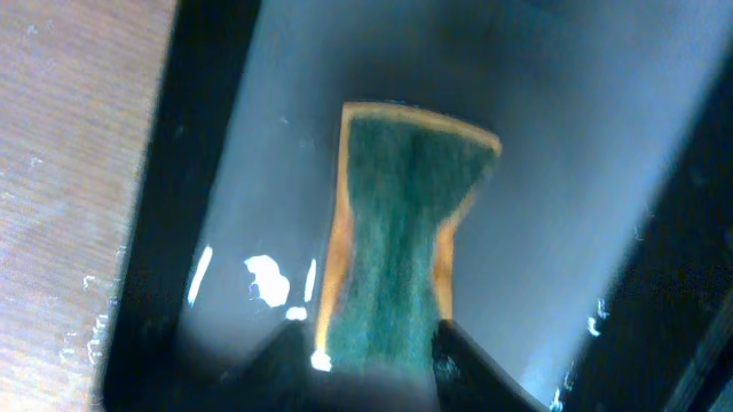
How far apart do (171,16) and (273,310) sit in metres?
0.121

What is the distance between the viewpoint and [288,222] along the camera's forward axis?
0.496ft

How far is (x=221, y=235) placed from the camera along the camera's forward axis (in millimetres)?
152

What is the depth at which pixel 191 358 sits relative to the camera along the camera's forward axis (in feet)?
0.534

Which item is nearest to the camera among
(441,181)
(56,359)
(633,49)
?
(441,181)

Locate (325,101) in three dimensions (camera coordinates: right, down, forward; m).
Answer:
(-0.017, -0.040, 0.142)

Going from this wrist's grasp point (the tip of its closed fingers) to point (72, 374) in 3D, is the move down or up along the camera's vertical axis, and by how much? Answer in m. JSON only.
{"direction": "down", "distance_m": 0.042}

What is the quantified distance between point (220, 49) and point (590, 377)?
19.6 centimetres

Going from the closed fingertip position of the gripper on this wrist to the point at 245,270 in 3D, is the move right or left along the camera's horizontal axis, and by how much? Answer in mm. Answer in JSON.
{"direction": "left", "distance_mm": 51}

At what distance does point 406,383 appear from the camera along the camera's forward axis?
0.167 metres

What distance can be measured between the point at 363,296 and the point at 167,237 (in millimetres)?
72

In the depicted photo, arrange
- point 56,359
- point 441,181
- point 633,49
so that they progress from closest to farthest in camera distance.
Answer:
point 441,181 → point 633,49 → point 56,359

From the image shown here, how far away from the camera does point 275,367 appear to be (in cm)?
6.7

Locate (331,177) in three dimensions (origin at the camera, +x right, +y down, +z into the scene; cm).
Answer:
(-1.5, -1.1, 14.8)

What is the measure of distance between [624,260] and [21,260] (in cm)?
25.4

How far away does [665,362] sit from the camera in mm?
136

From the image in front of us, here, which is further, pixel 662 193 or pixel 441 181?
pixel 662 193

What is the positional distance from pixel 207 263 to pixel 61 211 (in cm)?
6.2

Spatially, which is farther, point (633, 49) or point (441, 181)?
point (633, 49)

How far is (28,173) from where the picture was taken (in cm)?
14.6

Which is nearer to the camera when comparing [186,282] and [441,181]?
[441,181]

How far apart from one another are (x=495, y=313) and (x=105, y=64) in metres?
0.185

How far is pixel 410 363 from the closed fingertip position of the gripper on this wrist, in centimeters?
4.3

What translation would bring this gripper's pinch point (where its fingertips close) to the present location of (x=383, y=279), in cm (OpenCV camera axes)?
(0.5, -0.9, 2.8)

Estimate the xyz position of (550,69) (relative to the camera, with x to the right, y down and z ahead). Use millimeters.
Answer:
(68, -52, 141)

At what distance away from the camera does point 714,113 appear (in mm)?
143

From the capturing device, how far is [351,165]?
119 mm
